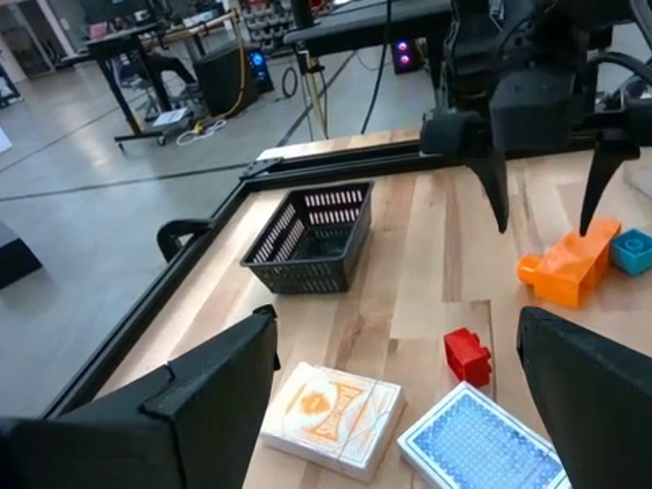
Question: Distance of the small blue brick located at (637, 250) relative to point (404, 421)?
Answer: ~0.24 m

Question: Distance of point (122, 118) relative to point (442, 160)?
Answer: ~5.72 m

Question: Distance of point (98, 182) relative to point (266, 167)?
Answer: ~3.78 m

